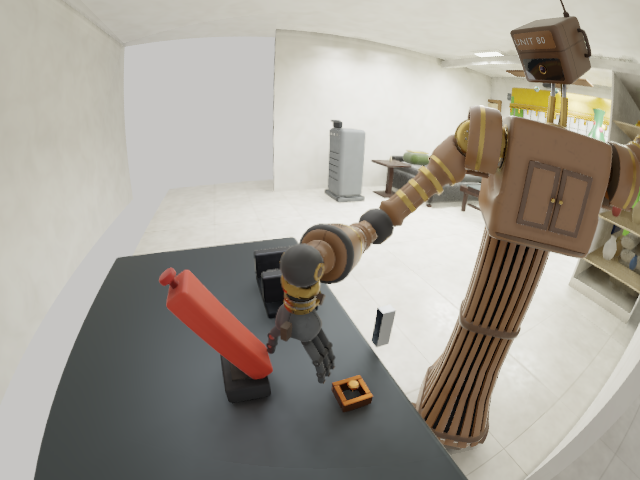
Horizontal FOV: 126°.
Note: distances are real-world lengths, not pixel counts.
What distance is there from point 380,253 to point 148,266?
7.938 feet

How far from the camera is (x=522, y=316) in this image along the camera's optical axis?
34.05 inches

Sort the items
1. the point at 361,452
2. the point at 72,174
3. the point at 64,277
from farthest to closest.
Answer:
the point at 72,174 > the point at 64,277 > the point at 361,452

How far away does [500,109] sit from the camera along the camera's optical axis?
19.054 feet

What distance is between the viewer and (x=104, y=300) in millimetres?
837

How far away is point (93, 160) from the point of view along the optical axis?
3005 mm

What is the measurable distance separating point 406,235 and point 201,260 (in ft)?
9.456

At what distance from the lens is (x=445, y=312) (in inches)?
83.77

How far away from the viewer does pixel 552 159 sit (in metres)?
0.529

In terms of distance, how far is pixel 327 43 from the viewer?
4.435 metres

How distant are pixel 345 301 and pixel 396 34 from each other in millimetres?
4552

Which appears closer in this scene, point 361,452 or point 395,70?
point 361,452

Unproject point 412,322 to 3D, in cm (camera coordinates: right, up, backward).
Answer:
(68.7, -61.3, -202.8)

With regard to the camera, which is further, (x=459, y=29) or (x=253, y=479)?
(x=459, y=29)

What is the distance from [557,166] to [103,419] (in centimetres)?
122.3

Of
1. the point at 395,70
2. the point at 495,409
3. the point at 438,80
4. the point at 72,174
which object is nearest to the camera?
the point at 495,409

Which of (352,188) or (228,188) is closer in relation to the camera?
(352,188)

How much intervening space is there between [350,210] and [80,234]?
374.6cm

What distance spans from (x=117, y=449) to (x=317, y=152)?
5.294 m

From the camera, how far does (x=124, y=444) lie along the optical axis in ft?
1.319

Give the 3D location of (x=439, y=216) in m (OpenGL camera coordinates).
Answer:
(1.885, 0.371, -4.318)

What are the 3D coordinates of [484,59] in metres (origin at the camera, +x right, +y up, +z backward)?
(3.118, 3.421, -4.155)

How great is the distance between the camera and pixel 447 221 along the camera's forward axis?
13.517 feet
